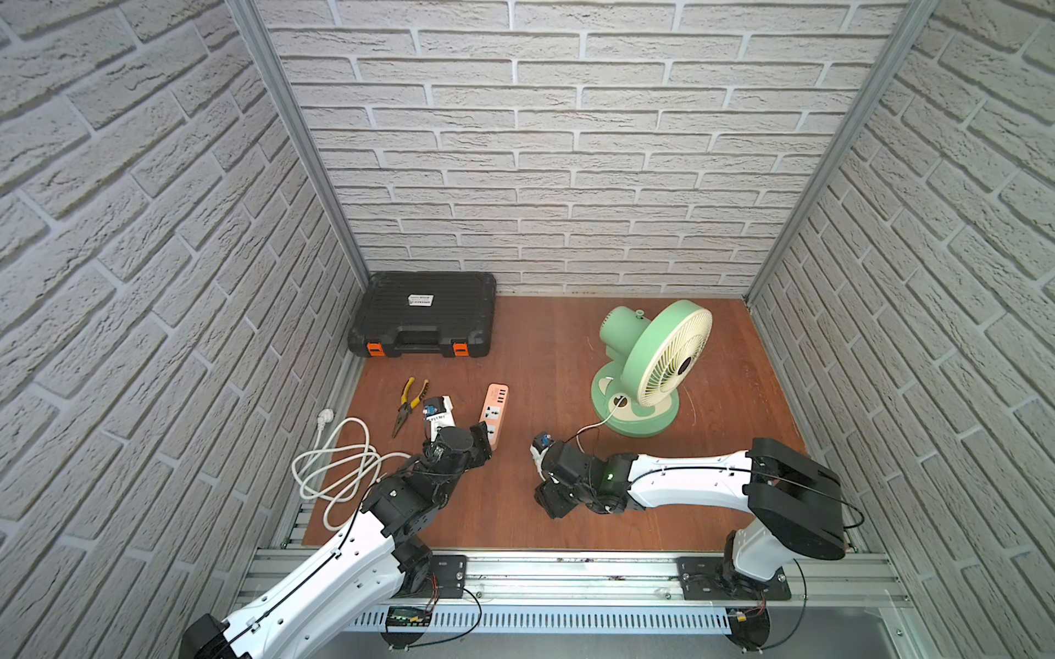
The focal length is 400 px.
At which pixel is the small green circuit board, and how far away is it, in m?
(412, 616), 0.722 m
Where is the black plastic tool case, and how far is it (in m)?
(407, 311), 1.095 m
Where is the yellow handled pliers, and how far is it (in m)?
(402, 414), 0.962 m
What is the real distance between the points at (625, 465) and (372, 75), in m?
0.884
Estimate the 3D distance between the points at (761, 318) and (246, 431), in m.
1.346
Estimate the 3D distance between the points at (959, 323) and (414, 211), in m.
1.129
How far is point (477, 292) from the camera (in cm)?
113.8
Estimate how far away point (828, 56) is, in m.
0.773
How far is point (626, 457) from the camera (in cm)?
62.6
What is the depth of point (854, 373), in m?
0.859
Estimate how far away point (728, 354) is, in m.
1.096
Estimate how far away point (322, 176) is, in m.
0.943
